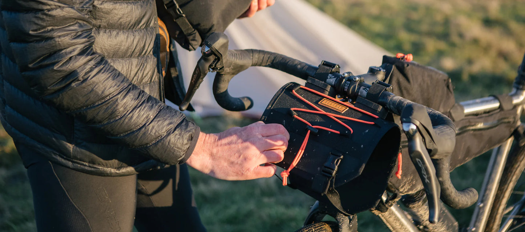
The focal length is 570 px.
how far is it the spot at pixel (85, 139) to the black handlebar bag seen at (335, 146)
Roughly is fine.
363 mm
What's the distance between the leather logo patch seen at (332, 105) and the brake lever seen at (423, 168)? Roughly is fine.
176 mm
At what distance from the camera does the brake lever seen at (423, 168) appear? Roughly is fine.
712 mm
Find the real distance, not the image one, between the spot at pixel (181, 28) and the spot at pixel (100, 82). Roughly is fine.
281 mm
